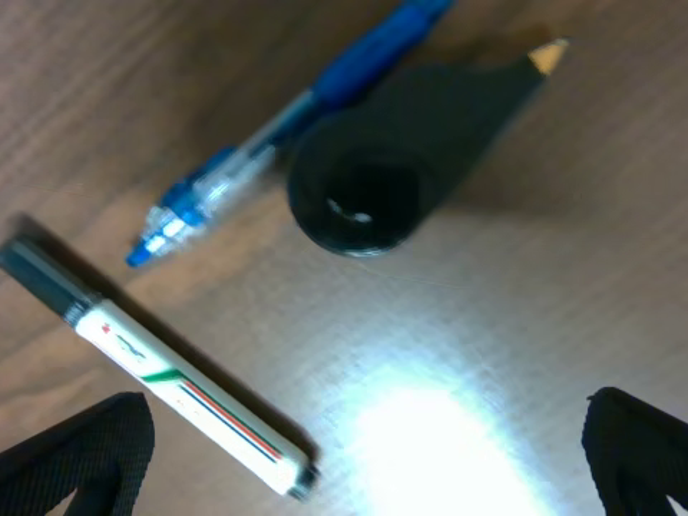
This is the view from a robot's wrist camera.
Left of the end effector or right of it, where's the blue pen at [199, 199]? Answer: Looks like left.
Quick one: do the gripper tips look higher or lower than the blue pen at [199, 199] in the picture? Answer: The gripper tips are lower in the picture.
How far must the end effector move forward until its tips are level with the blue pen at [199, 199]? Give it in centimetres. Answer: About 8.1 cm, forward only.
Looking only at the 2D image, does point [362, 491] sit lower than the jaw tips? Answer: Yes.
